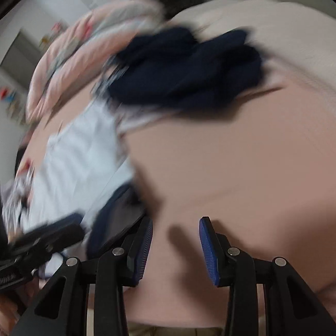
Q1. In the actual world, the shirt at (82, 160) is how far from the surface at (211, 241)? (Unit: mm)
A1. 278 millimetres

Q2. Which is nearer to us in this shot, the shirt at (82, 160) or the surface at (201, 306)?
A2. the surface at (201, 306)

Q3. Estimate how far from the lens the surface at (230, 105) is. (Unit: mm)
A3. 171 millimetres

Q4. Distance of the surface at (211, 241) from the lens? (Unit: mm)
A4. 81 millimetres

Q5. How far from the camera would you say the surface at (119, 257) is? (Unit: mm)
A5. 67 millimetres

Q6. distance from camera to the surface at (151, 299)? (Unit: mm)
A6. 110 millimetres

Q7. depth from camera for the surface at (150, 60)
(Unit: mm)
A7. 177 millimetres

